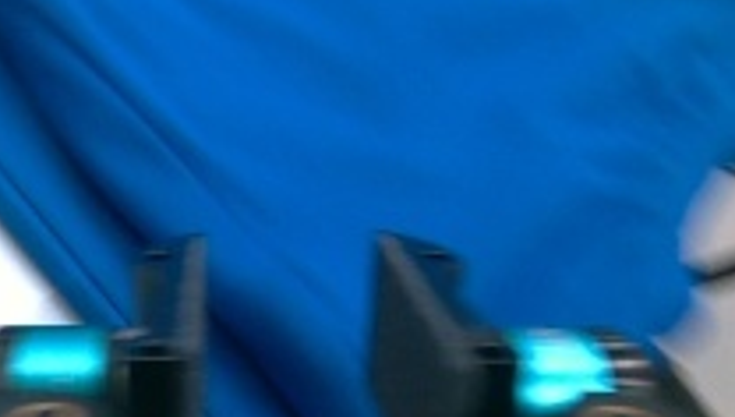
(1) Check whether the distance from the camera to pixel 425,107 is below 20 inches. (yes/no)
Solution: Yes.
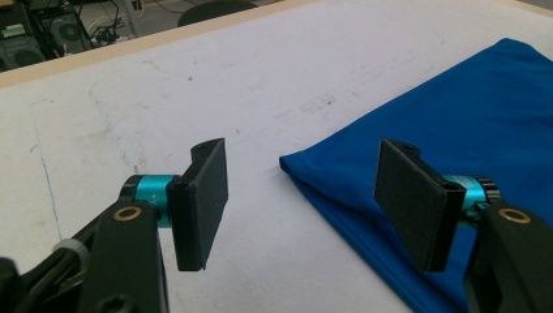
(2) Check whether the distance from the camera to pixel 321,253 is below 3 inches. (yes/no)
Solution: No.
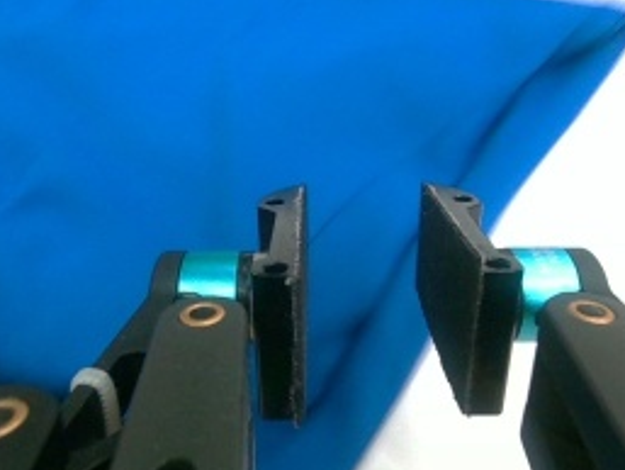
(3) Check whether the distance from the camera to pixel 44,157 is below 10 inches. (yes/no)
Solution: Yes.
